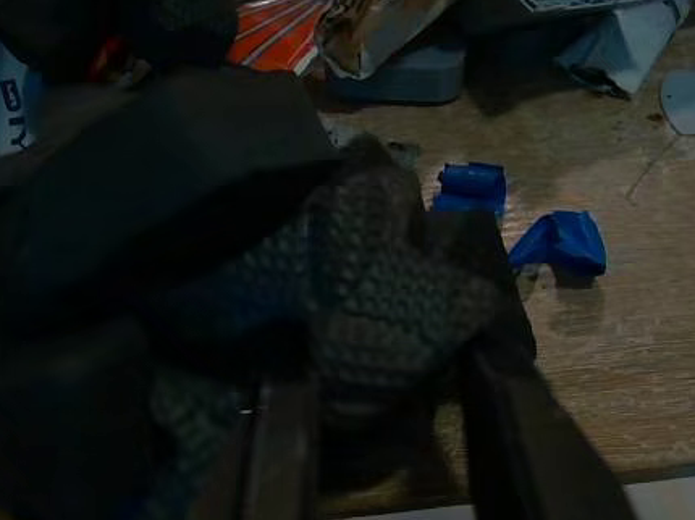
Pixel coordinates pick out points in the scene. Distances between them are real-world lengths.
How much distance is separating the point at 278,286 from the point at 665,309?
109 mm

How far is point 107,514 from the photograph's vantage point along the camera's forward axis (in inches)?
4.46

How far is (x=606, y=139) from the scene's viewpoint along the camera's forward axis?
0.213m

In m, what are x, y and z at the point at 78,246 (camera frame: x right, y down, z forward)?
(-0.041, -0.002, 0.100)

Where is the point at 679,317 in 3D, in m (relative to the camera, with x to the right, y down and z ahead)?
(0.081, 0.014, 0.161)

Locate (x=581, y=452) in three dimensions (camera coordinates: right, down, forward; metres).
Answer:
(0.027, 0.023, 0.077)

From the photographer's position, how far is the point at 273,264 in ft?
0.332

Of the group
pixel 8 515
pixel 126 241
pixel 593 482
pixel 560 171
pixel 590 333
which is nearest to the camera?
pixel 593 482

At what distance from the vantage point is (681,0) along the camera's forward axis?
0.761ft

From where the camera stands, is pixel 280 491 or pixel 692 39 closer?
pixel 280 491

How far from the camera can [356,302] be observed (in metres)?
0.100

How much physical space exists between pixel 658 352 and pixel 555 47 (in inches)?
5.08

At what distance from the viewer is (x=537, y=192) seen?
0.656 ft

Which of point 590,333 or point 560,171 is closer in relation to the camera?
point 590,333

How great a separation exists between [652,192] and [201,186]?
0.493 ft

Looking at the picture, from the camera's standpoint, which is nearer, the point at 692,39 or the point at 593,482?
the point at 593,482

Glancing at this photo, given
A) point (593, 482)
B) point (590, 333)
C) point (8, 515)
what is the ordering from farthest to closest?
point (590, 333) → point (8, 515) → point (593, 482)

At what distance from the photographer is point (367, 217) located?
0.338 ft

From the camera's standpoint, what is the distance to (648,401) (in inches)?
5.76

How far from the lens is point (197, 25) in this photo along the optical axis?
0.200 metres

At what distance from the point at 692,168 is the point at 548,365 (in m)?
0.089

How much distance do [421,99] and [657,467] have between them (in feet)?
0.475
